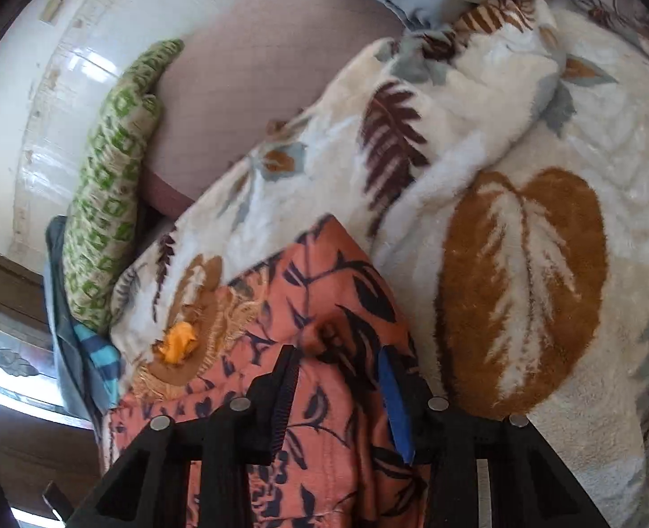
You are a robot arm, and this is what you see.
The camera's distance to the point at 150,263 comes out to 40 cm.
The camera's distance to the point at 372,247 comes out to 16 cm.
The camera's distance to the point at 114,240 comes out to 39 cm.
